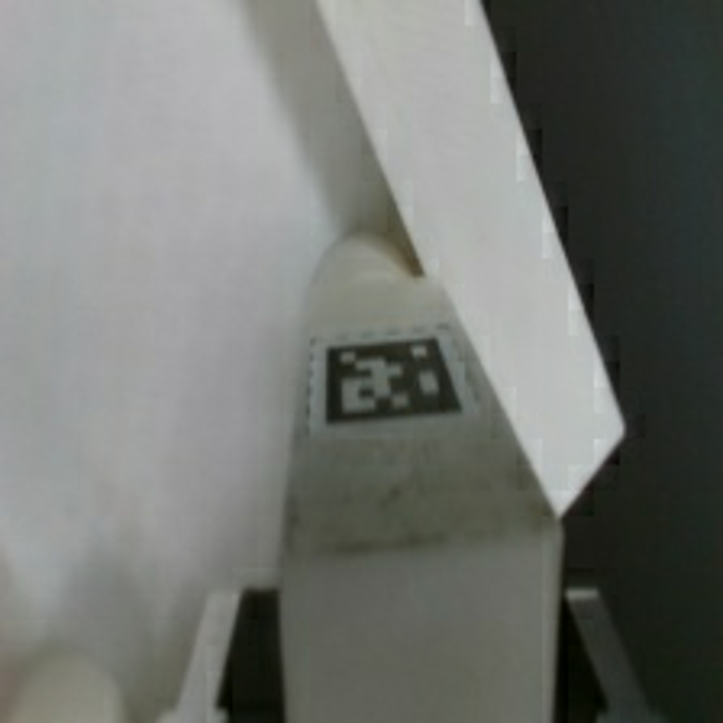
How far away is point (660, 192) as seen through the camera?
145 mm

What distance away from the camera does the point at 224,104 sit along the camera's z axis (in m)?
0.13

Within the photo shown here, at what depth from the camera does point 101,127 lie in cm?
12.7

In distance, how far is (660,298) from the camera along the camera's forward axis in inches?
5.93

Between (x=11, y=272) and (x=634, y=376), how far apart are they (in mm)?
175

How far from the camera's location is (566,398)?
0.407ft

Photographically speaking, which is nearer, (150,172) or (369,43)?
(369,43)

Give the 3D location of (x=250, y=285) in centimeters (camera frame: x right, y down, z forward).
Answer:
(-3.1, -1.1, 13.7)

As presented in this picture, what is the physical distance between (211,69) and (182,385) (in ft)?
0.16

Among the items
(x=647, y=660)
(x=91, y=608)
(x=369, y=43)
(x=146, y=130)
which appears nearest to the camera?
(x=369, y=43)

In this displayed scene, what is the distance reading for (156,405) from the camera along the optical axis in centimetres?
14.1

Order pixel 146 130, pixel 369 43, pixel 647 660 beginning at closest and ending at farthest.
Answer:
pixel 369 43
pixel 146 130
pixel 647 660

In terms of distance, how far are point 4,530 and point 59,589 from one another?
0.02 meters

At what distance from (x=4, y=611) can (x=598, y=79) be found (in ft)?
0.62

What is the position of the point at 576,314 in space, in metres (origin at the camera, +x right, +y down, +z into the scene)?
(0.050, -0.005, 0.121)

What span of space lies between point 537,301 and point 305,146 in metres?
0.06

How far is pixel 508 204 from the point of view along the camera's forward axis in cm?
11.5

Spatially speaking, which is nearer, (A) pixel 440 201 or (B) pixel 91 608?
(A) pixel 440 201

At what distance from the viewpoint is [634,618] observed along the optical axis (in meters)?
0.17

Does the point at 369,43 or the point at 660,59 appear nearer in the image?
the point at 369,43

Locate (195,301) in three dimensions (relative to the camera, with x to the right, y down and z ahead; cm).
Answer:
(-4.6, -0.8, 13.7)

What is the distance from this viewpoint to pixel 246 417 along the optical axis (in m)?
0.14

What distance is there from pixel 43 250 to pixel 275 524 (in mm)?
73
